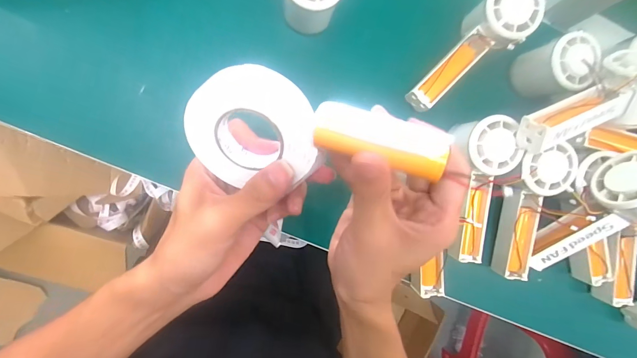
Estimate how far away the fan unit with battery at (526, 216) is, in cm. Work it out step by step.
Edges: (563, 142), (500, 275)
True size ≈ 15.9 cm
Size in pixels = √((563 - 500)² + (275 - 142)²) = 147 px
Focal length ≈ 300 px
Distance from the camera = focal length · true size / size in pixels = 300 · 15.9 / 147 = 32.4 cm
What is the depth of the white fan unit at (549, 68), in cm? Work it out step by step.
Edges: (513, 88), (600, 48)
True size ≈ 10.4 cm
Size in pixels = √((600 - 513)² + (88 - 48)²) = 96 px
Distance from the camera = focal length · true size / size in pixels = 300 · 10.4 / 96 = 32.5 cm
